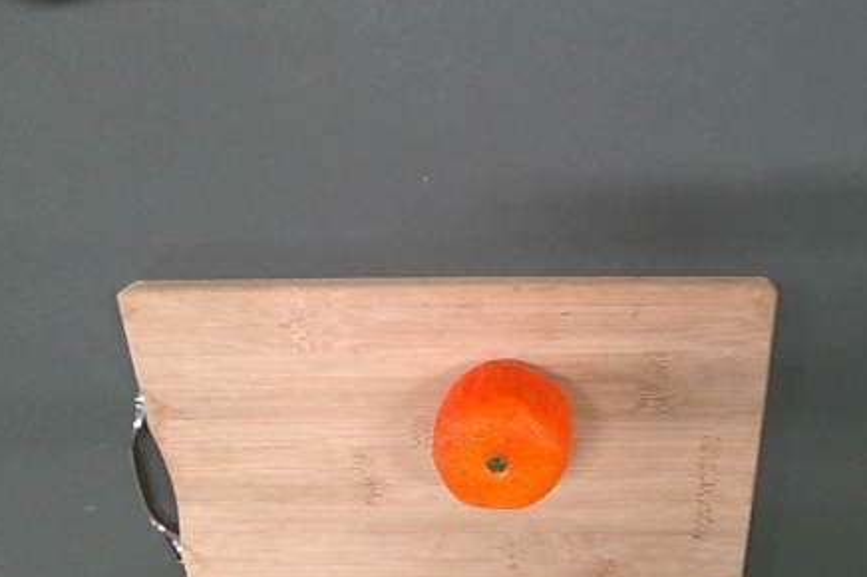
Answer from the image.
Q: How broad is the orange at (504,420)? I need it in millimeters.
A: About 66 mm
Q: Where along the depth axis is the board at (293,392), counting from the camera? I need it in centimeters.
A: About 40.9 cm
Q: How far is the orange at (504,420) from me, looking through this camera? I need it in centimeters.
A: About 35.5 cm
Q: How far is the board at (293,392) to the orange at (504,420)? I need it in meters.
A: About 0.126 m
